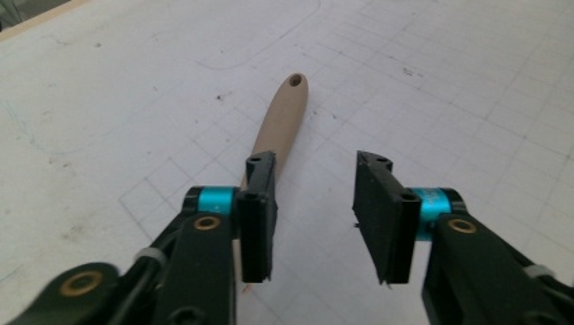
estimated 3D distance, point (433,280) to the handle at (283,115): 14.0 centimeters
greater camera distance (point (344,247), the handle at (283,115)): the handle at (283,115)
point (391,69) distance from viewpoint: 22.8 centimeters
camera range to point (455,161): 17.8 centimeters
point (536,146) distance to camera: 18.0 centimeters
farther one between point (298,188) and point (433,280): point (298,188)
